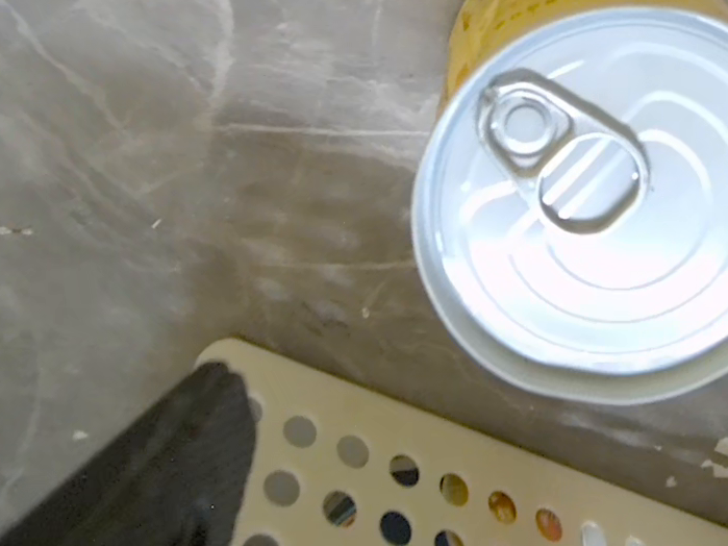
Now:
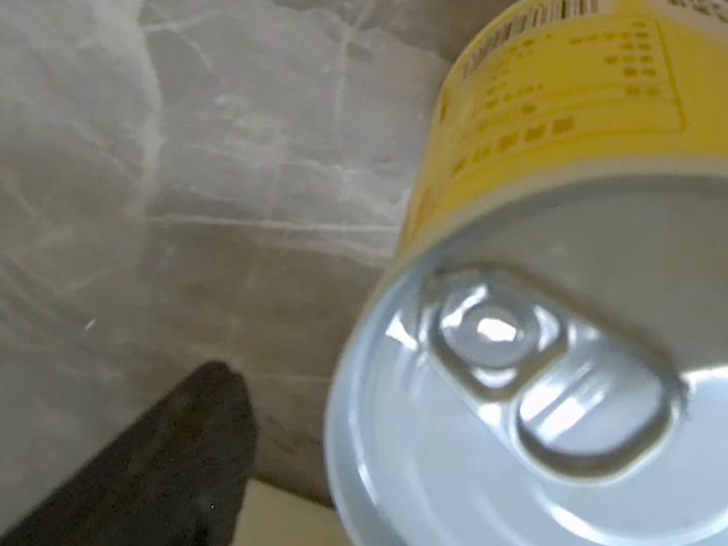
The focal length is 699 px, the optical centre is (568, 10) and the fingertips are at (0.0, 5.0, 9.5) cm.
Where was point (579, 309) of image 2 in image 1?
[581, 111]
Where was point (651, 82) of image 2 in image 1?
out of view
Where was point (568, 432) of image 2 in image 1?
[572, 204]
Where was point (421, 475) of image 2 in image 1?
[473, 245]
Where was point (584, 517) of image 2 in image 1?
[582, 268]
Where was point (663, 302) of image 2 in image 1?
[635, 106]
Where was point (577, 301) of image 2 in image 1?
[579, 105]
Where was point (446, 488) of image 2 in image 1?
[489, 254]
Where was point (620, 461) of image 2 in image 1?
[606, 221]
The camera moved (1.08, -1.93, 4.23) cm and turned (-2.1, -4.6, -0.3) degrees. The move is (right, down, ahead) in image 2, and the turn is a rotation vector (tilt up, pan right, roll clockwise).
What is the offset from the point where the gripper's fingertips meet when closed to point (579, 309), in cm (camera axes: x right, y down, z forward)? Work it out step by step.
In image 1: (581, 111)
Lens distortion: small
Without the rotation = (581, 111) rotated by (2.1, 4.6, 0.3) degrees = (637, 86)
Shift in y = 86 − 309 = -223 px
Pixels from centre = 86 − 10 = 76 px
Depth = (focal length × move down − pixels from centre × move ahead) ÷ shift = (699 × (-1.93) − 76 × 4.23) ÷ (-223) = (-1349.07 − 321.48) ÷ (-223) = -1670.55 ÷ (-223) = 7.5 cm
Right of the camera ≈ 0.1 cm
Down from the camera ≈ 3.0 cm
From the fingertips = (right, down, depth) − fingertips = (0.1, 3.0, 7.5) − (0.0, 5.0, 9.5) = (0.1, -2.0, -2.0) cm
Between the fingers? no
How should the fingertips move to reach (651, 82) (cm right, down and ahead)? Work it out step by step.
In image 1: out of view, so can't triangulate
Depth by eye ≈ 9.0 cm
Right of the camera = (x − centre x) × depth ÷ focal length = (651 − 568) × 9.0 ÷ 699 = 1.1 cm
Down from the camera = (y − centre y) × depth ÷ focal length = (82 − 10) × 9.0 ÷ 699 = 0.9 cm
From the fingertips = (right, down, depth) − fingertips = (1.1, 0.9, 9.0) − (0.0, 5.0, 9.5) = (1.1, -4.1, -0.5) cm
Between the fingers? no
